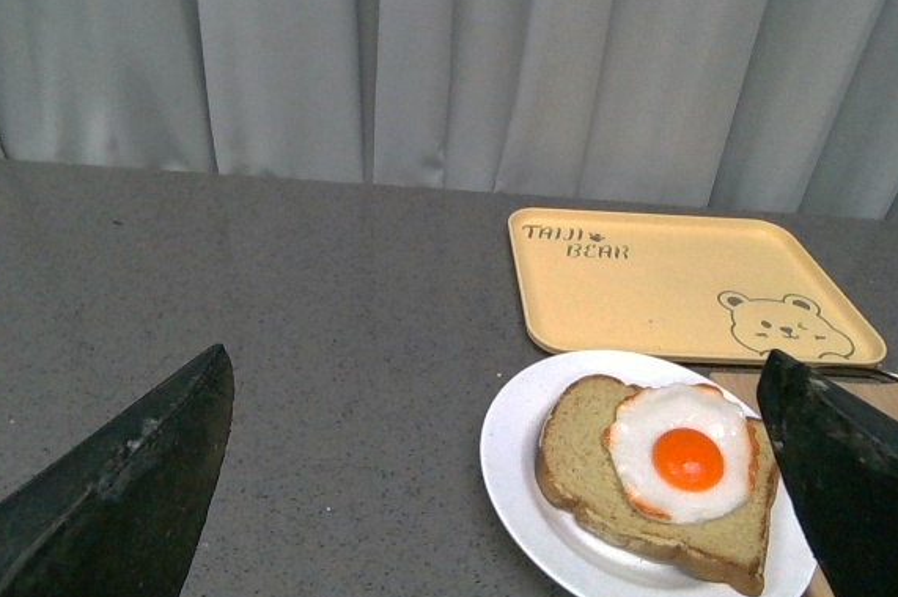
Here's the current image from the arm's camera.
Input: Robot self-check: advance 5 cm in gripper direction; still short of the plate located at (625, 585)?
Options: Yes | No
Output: Yes
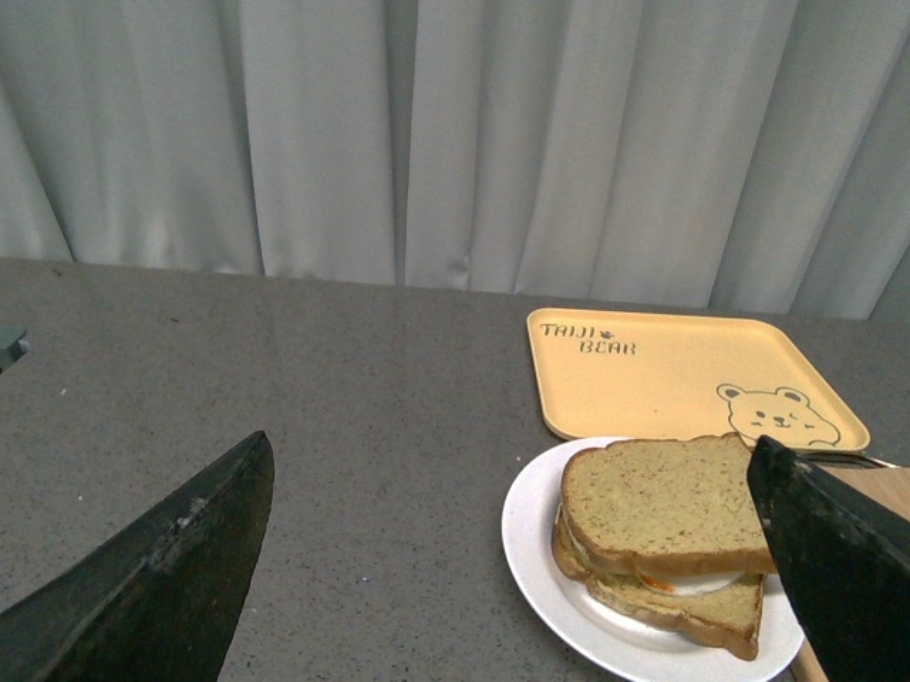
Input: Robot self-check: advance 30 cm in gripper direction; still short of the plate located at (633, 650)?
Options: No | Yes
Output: No
